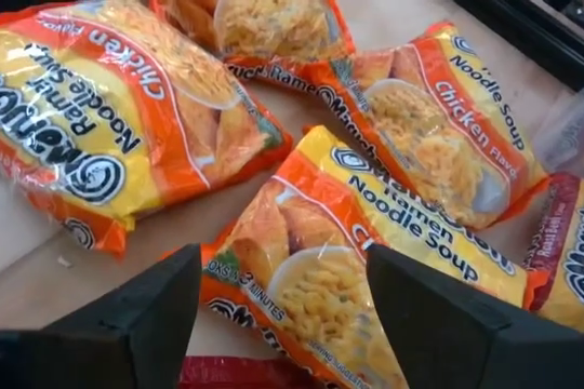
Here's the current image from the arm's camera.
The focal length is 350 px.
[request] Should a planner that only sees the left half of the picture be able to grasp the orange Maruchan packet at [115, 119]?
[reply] Yes.
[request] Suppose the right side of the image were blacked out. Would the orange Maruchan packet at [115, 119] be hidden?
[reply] No.
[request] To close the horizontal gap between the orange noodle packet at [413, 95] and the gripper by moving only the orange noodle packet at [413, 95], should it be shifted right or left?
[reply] Left.
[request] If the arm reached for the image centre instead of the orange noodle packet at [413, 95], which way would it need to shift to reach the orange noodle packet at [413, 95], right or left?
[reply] Right.
